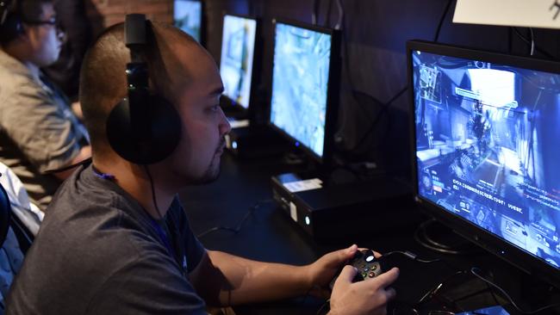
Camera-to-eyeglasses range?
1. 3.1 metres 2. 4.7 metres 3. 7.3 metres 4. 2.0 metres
4.
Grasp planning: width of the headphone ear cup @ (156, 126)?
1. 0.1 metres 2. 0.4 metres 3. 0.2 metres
1.
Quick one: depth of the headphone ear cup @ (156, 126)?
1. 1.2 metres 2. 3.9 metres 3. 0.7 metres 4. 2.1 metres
1.
